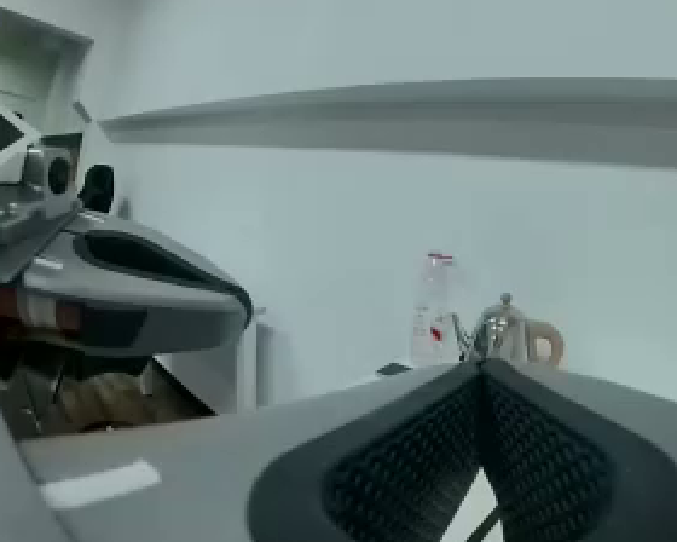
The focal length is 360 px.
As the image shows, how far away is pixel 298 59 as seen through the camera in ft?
3.572

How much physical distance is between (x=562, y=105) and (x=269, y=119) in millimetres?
1136

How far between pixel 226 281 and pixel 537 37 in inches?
29.58

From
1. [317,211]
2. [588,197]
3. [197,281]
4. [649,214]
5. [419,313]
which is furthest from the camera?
[317,211]

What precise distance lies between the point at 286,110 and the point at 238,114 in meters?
0.367

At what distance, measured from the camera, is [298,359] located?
55.13 inches

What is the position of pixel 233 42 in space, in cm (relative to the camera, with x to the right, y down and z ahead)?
(-48.8, -87.6, 137.5)

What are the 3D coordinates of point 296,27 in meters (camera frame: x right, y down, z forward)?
(-0.196, -0.782, 1.104)

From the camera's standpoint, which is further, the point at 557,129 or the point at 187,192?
the point at 187,192

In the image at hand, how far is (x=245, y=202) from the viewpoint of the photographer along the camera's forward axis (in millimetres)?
1575

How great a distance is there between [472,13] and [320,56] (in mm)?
505

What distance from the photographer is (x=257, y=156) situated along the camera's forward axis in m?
1.511

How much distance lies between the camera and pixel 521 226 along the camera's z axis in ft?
2.607

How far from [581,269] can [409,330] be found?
508 millimetres

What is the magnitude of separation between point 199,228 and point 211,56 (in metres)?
0.782

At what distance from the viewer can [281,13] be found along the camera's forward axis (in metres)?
1.164

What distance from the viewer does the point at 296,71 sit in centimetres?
109.5

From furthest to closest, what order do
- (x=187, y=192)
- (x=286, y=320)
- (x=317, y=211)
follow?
(x=187, y=192), (x=286, y=320), (x=317, y=211)

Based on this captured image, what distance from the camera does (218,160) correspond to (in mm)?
1727

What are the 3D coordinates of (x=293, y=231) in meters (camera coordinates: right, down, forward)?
(-0.160, -0.138, 1.366)

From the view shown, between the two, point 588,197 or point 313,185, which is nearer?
point 588,197

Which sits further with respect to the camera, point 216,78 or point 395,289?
point 216,78

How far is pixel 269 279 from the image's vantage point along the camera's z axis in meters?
1.480
